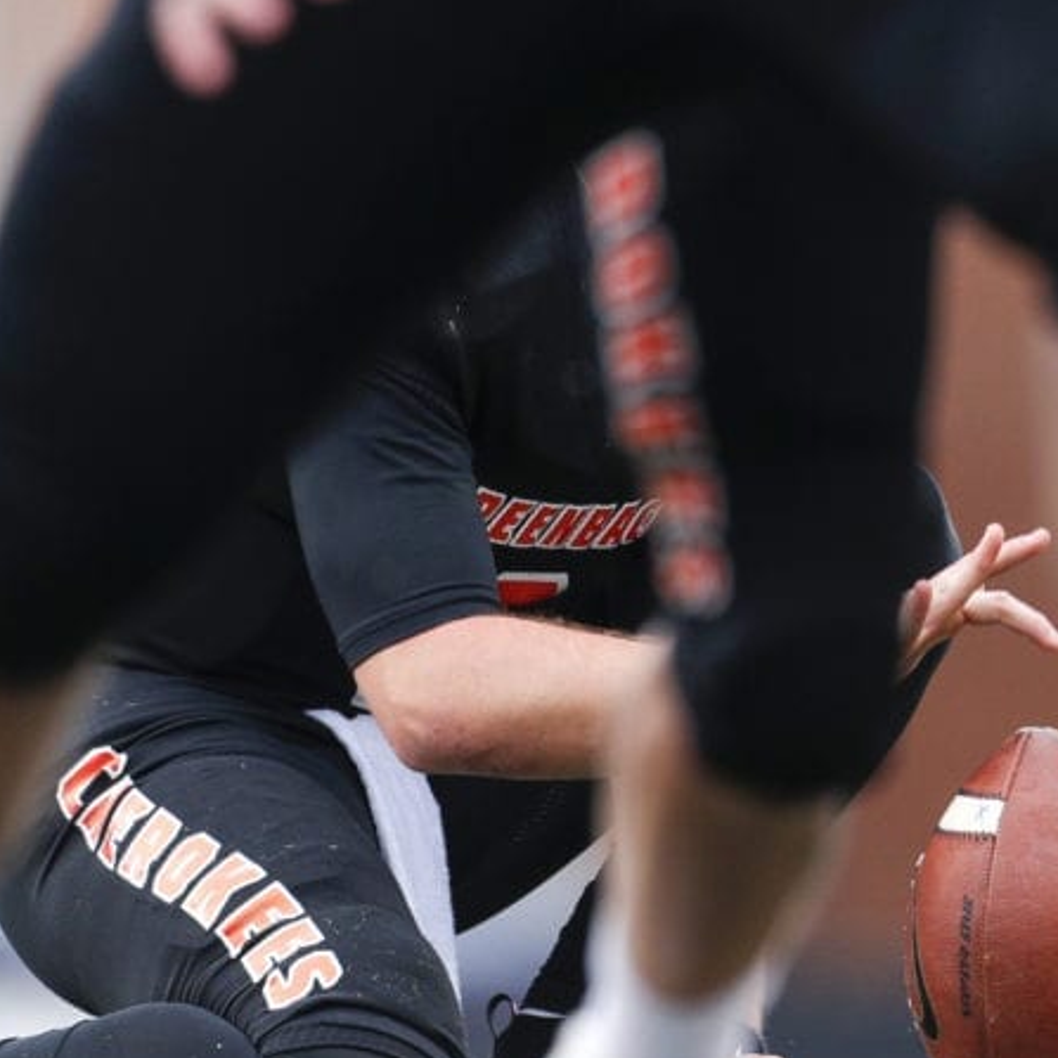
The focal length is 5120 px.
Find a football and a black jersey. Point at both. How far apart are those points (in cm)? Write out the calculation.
Football: pixel (1030, 945), depth: about 350.6 cm
Black jersey: pixel (424, 498), depth: about 343.7 cm
Gap in the image plane: about 50.7 cm
Depth gap = 350.6 - 343.7 = 6.9 cm
Straight-line distance = sqrt(gap in the image plane^2 + depth gap^2) = sqrt(50.7^2 + 6.9^2) = 51.2 cm
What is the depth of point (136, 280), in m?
2.394
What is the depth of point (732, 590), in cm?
251.8
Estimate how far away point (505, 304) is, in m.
3.590
